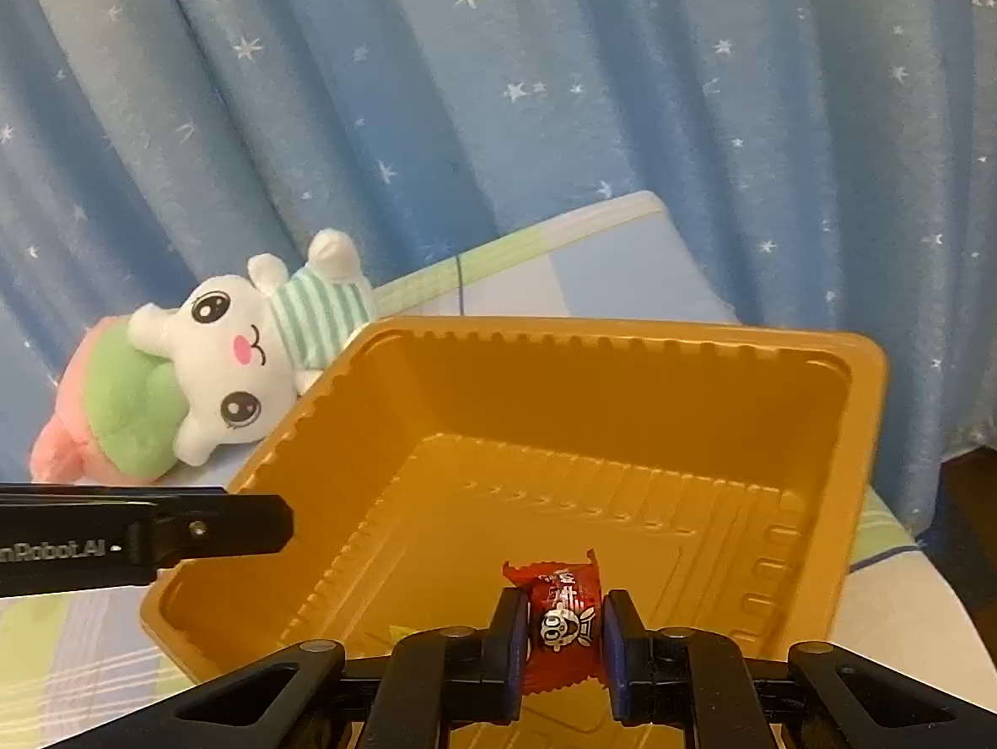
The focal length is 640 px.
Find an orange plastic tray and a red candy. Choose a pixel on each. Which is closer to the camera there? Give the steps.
Orange plastic tray: at (709, 458), depth ~ 27.1 cm
Red candy: at (564, 591), depth ~ 13.9 cm
Comparison: 13.9 < 27.1
Closer: red candy
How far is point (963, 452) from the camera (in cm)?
108.1
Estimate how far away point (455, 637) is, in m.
0.096
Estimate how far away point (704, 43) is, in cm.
52.7
